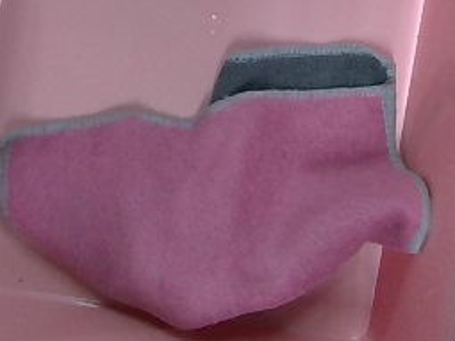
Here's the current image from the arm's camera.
Edge to edge, the magenta cloth spans 9.9 centimetres.
Tip to tip, the magenta cloth measures about 19.9 centimetres.
